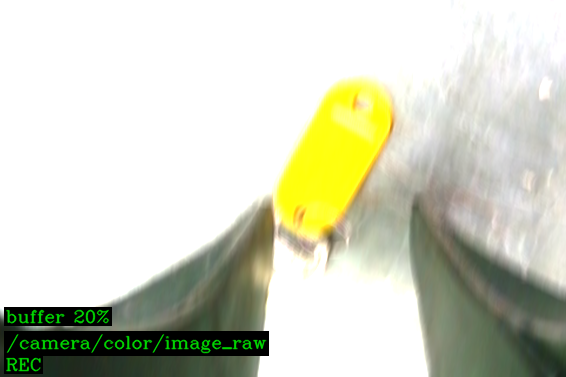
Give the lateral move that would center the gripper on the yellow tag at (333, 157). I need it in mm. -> left: 2mm
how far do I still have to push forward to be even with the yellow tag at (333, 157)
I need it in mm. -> 13mm
